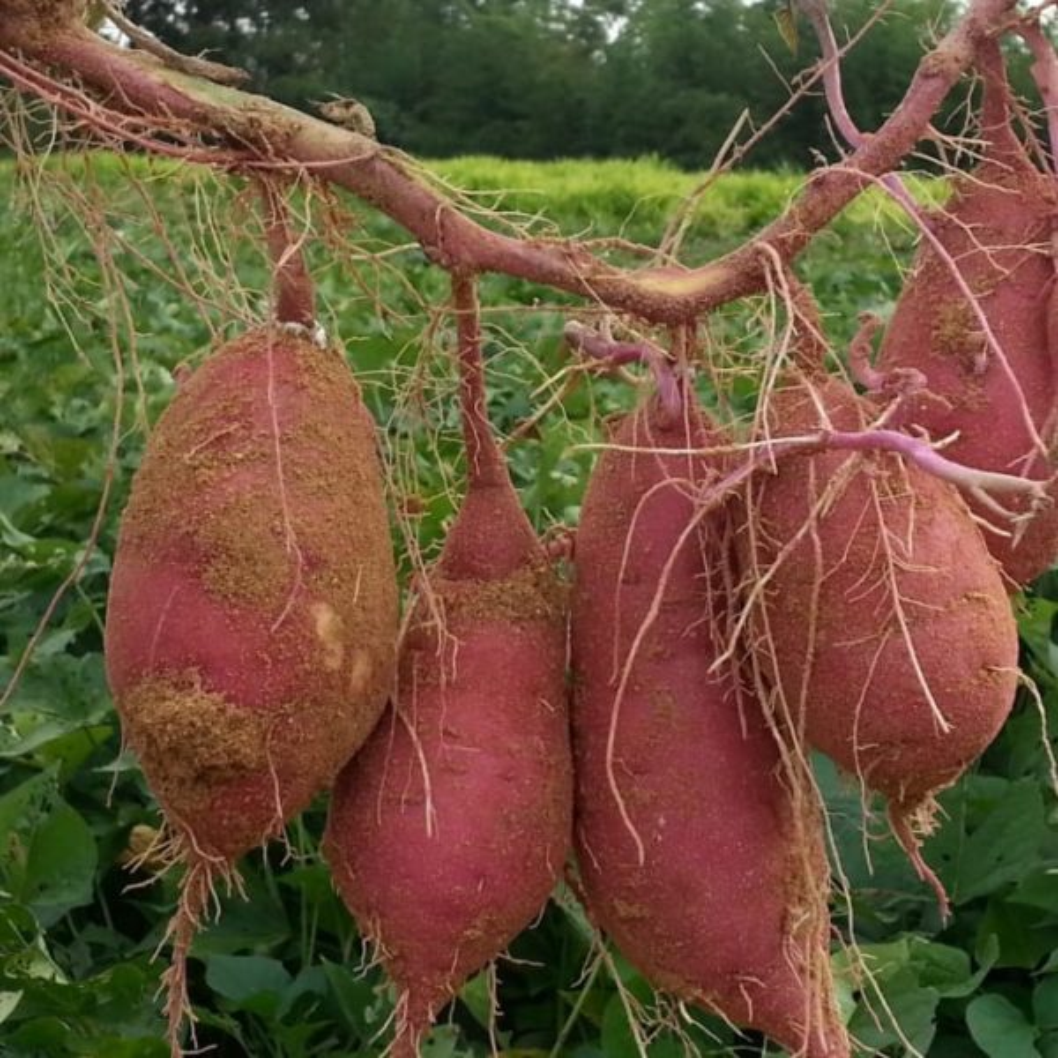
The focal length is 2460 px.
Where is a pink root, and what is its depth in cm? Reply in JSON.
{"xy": [916, 856], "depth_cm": 73.1}
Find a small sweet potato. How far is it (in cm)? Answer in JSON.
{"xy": [462, 757], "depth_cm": 70.9}
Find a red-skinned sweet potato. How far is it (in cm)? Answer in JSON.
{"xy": [249, 603], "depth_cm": 66.8}
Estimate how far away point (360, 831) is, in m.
0.719
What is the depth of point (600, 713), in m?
0.723
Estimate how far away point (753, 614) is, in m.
0.700
